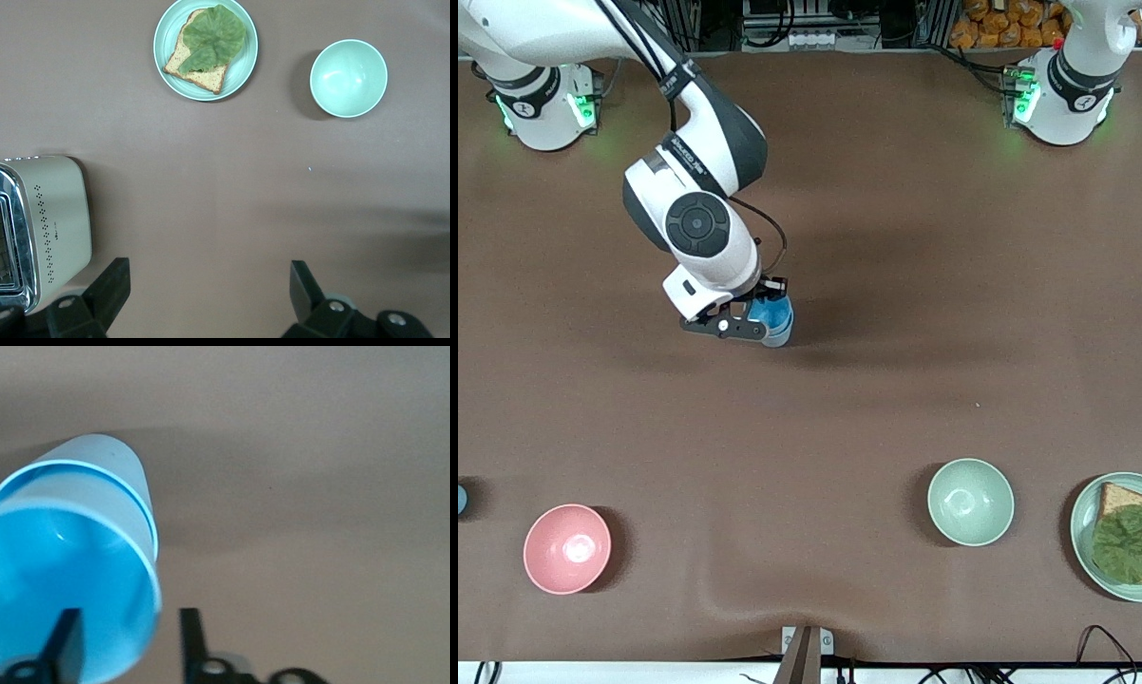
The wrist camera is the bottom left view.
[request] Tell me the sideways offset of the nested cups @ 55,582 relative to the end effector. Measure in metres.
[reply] left by 0.040
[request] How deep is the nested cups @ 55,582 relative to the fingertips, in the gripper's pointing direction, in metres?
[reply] 0.056
